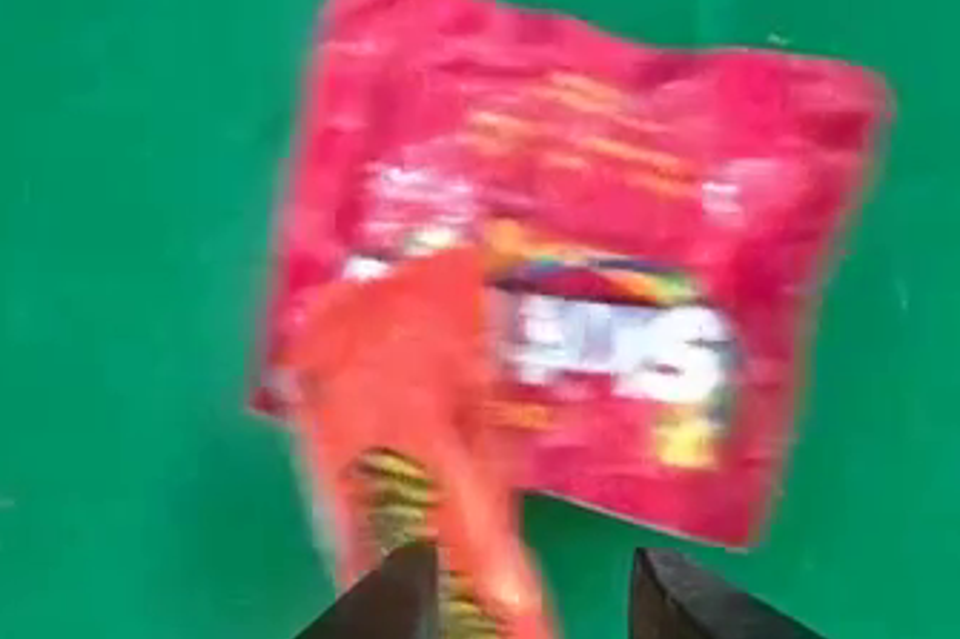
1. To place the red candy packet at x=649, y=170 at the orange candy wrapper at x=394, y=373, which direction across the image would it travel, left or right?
Left.
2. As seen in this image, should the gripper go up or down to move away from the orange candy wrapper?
Down.
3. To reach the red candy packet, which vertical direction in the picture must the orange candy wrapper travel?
Up.
